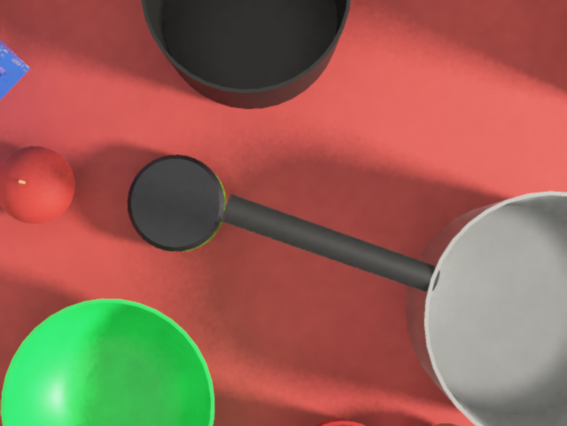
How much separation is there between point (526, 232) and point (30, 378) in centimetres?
45.7

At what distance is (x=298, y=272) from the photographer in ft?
2.46

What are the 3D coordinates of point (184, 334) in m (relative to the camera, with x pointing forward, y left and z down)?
(0.678, 0.081, 0.099)

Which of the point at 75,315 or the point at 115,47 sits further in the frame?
the point at 115,47

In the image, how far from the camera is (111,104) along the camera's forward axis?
2.474ft

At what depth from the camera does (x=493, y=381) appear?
742 millimetres

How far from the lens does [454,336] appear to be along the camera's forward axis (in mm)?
743

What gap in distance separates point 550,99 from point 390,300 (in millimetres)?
235

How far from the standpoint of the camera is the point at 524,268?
2.447 feet

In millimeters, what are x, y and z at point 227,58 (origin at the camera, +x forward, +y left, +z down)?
(752, 51, -141)

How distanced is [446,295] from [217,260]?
209 mm

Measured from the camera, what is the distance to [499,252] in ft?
2.45

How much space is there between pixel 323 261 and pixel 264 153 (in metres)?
0.11

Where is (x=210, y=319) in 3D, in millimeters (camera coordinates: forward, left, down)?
(747, 66, 97)

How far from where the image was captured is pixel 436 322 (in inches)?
29.28

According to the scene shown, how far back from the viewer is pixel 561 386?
74.2 centimetres

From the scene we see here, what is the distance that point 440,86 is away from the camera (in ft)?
2.48

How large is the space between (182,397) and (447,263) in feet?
0.87

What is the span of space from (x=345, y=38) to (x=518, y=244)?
24.5 cm
